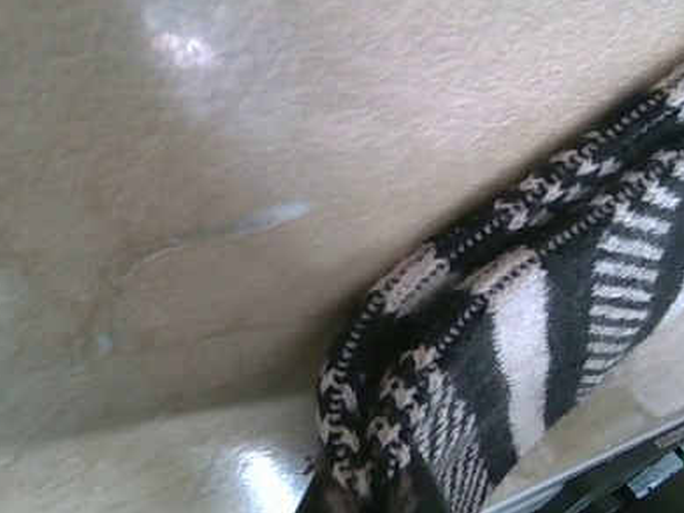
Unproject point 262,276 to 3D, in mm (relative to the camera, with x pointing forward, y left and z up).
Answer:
(74, 8, -2)

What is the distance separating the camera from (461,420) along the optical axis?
0.105m

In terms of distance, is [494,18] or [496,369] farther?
[496,369]

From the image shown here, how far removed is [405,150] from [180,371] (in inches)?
1.42

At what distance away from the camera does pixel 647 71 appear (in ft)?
0.276

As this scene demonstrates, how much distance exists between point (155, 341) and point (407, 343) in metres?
0.032

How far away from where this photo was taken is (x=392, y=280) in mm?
86

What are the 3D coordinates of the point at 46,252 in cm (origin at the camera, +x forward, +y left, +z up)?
(5.6, 2.4, 0.0)

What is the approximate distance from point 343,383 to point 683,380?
255mm

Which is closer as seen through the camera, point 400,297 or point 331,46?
point 331,46

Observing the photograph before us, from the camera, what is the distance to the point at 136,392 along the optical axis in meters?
0.078

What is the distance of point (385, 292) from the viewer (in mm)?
85

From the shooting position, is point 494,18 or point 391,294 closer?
point 494,18

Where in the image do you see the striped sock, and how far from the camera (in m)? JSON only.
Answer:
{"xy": [649, 229], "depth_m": 0.097}

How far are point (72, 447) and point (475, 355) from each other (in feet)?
0.166

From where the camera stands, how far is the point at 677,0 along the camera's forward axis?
0.076 meters

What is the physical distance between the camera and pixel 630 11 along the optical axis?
2.87 inches

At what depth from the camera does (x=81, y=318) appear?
6.4 centimetres
